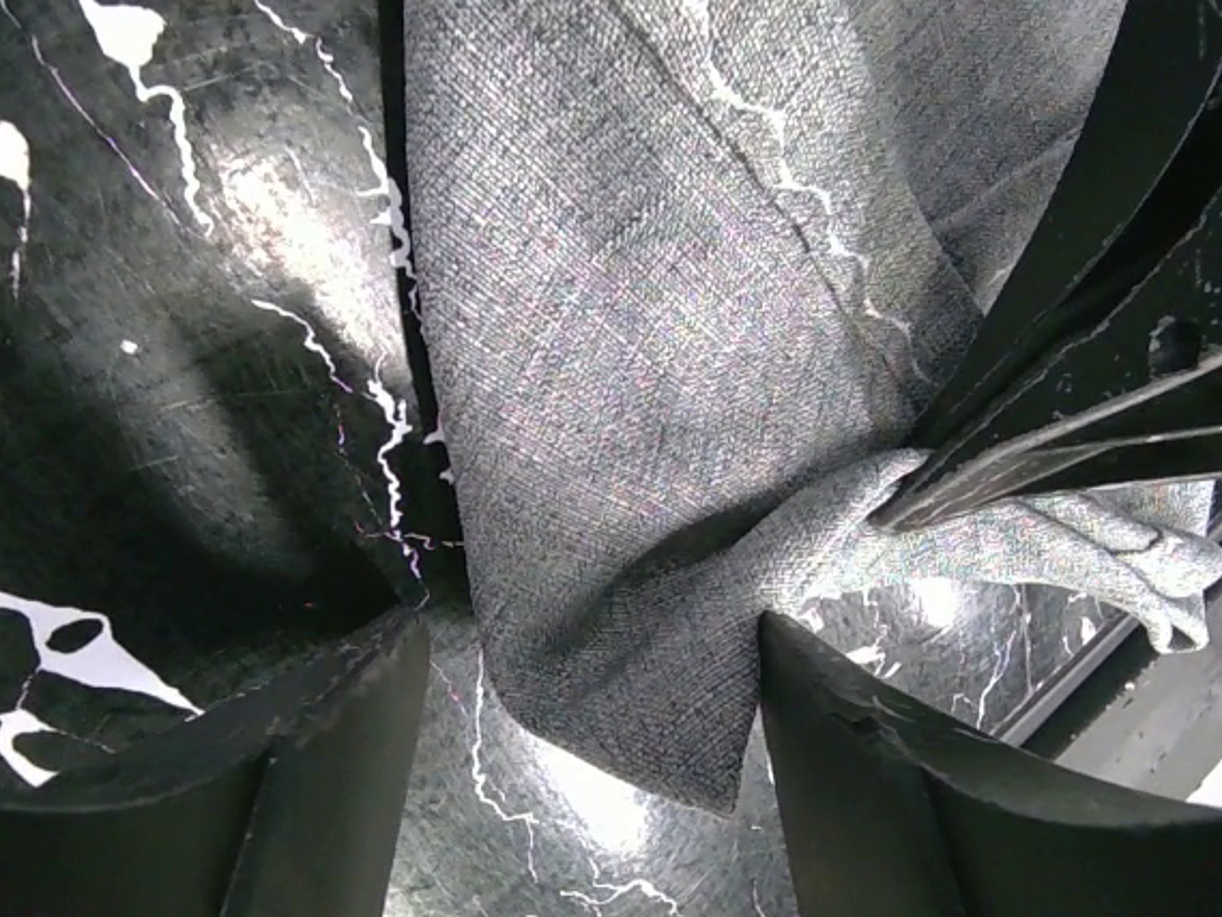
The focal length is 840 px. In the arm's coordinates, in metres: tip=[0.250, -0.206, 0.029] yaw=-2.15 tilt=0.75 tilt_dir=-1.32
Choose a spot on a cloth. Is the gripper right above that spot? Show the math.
Cloth: at (722, 230)
Where the gripper would land: (582, 623)
Offset right in the image ≈ 0.032 m
Offset up in the image ≈ 0.068 m
Image right, in the arm's axes = (cos(yaw), sin(yaw)) = (cos(-2.15), sin(-2.15)) = (-0.547, -0.837)
Image up, in the arm's axes = (-sin(yaw), cos(yaw)) = (0.837, -0.547)
Move = offset right · image right + offset up · image up = 0.032 · (-0.547, -0.837) + 0.068 · (0.837, -0.547) = (0.039, -0.064) m
New position = tip + move = (0.250, -0.206) + (0.039, -0.064) = (0.289, -0.270) m
Distance to move = √(0.039² + (-0.064)²) = 0.075 m
Lined up (within 0.02 m)? 0.075 ≥ 0.02, so no
